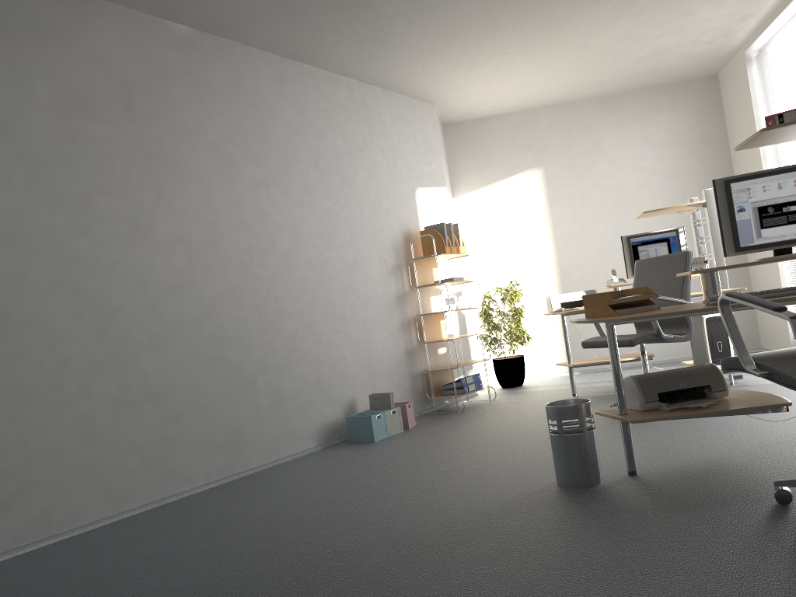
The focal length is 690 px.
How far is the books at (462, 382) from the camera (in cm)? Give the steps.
Endpoints: (442, 391), (481, 380)
Actual size ~ 36.5 cm
Size in pixels = sqrt((481 - 442)**2 + (391 - 380)**2) = 41 px
Distance from the camera = focal length * actual size / size in pixels = 690 * 36.5 / 41 = 614.3 cm
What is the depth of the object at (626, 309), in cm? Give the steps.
Endpoints: (585, 310), (658, 305)
Actual size ~ 35.6 cm
Size in pixels = sqrt((658 - 585)**2 + (310 - 305)**2) = 73 px
Distance from the camera = focal length * actual size / size in pixels = 690 * 35.6 / 73 = 336.5 cm
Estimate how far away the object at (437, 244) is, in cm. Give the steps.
Endpoints: (422, 248), (453, 248)
Actual size ~ 28.8 cm
Size in pixels = 453 - 422 = 31 px
Distance from the camera = focal length * actual size / size in pixels = 690 * 28.8 / 31 = 641.0 cm
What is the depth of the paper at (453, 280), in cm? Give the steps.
Endpoints: (434, 281), (472, 280)
Actual size ~ 35.7 cm
Size in pixels = sqrt((472 - 434)**2 + (281 - 280)**2) = 38 px
Distance from the camera = focal length * actual size / size in pixels = 690 * 35.7 / 38 = 648.2 cm
